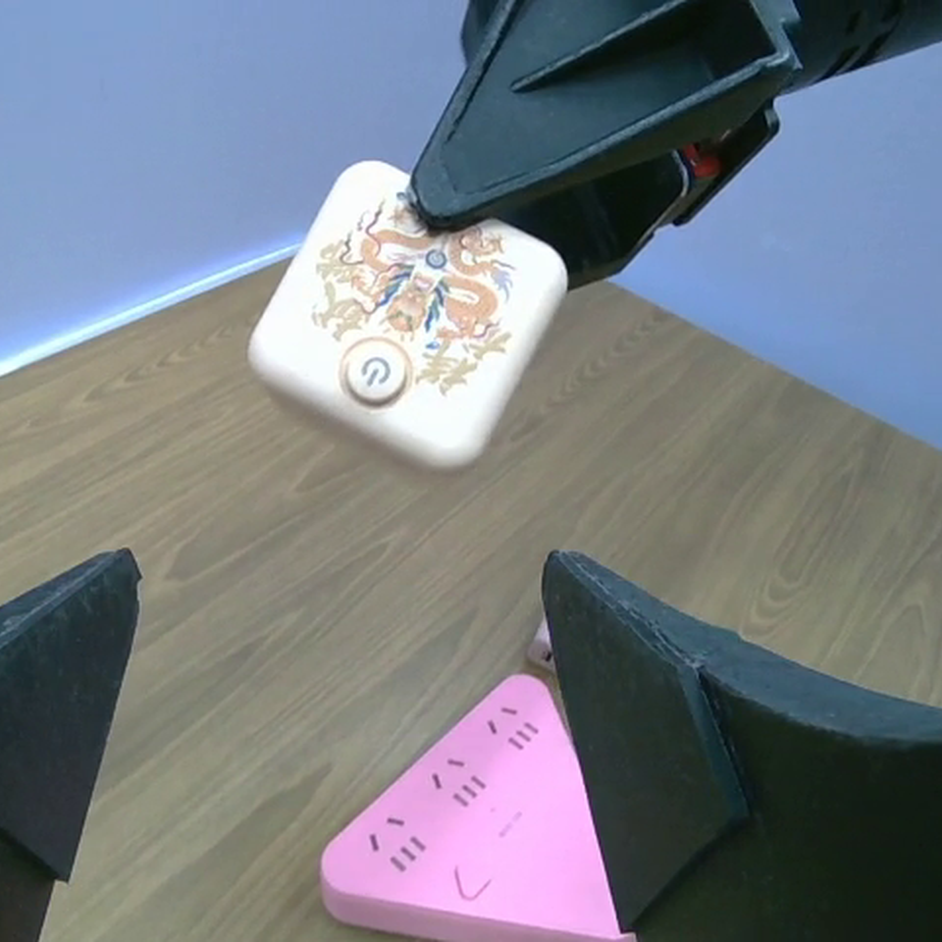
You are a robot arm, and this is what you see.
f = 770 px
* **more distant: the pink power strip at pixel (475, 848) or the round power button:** the pink power strip
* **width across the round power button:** 14 millimeters
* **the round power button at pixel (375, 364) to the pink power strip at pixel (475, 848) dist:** 256 millimeters
